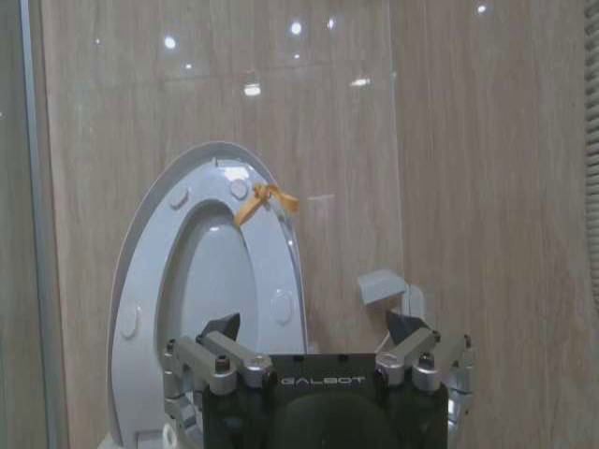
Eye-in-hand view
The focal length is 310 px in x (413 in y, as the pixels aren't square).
[request] Given the lid @ x=151, y=253 and the point at x=338, y=140, return the one closer to the camera. Tell me briefly.
[reply] The lid @ x=151, y=253, by the look of it.
[request] Report the depth value at the point at x=476, y=48. Answer in a sentence.
[reply] The point at x=476, y=48 sits about 50 centimetres away.
[request] Please report the distance between the lens and the point at x=94, y=356. Tell me briefly.
[reply] 93 centimetres or so.
